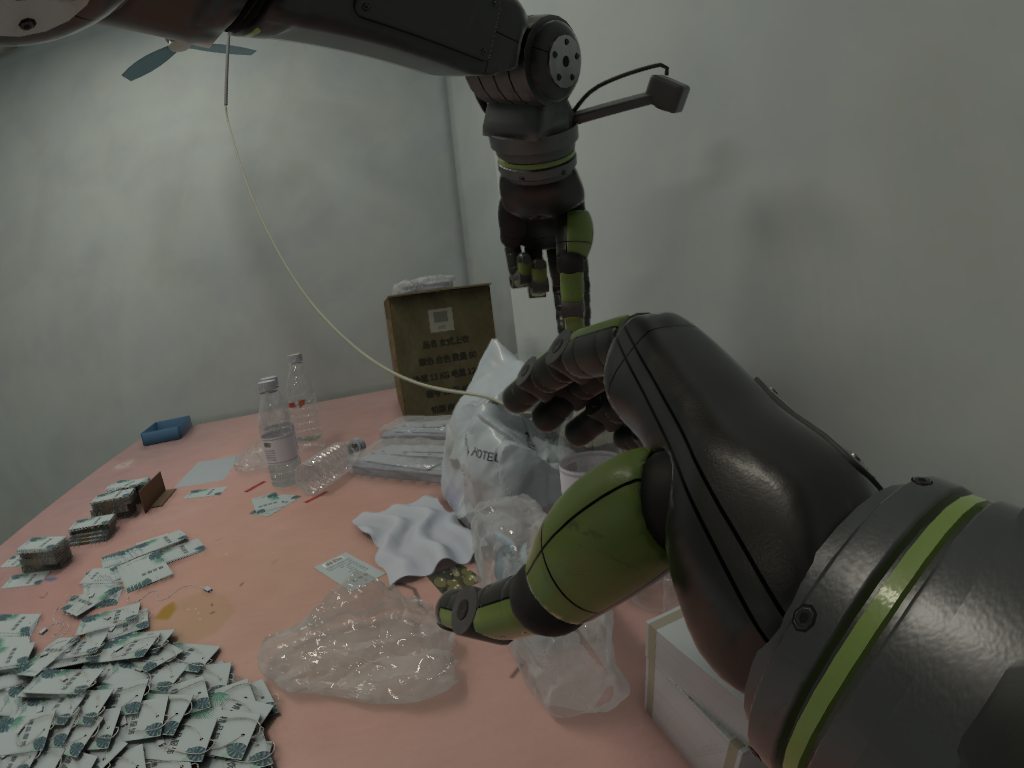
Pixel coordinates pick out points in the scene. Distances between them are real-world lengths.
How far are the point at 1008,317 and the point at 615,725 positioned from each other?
351 mm

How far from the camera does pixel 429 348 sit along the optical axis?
46.44 inches

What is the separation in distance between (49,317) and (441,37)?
2123mm

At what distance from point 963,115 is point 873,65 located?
67mm

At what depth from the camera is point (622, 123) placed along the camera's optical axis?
44.4 cm

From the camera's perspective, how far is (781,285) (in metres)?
0.318

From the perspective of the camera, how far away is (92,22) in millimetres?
95

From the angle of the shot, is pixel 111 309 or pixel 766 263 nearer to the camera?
pixel 766 263

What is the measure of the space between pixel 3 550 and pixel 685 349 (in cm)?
113.7

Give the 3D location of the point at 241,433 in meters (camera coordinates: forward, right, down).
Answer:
(1.375, -0.837, 0.153)

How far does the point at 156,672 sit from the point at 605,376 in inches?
19.09

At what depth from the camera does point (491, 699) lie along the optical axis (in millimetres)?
325

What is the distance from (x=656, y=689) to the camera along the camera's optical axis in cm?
27.3

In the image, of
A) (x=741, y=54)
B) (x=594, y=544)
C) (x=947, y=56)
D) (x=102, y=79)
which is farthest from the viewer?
(x=102, y=79)

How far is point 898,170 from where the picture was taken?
0.209 m

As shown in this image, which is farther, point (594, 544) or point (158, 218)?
point (158, 218)

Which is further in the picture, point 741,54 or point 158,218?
point 158,218

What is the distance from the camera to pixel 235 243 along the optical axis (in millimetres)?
1626

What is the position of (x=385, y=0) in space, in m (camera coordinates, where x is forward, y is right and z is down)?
(0.174, -0.058, -0.175)

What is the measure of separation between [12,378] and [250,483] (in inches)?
62.07

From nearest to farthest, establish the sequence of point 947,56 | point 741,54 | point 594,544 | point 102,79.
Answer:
point 594,544 → point 947,56 → point 741,54 → point 102,79

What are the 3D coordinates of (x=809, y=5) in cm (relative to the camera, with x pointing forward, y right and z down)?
(22.0, 19.8, -25.2)

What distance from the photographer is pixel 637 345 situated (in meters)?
0.124
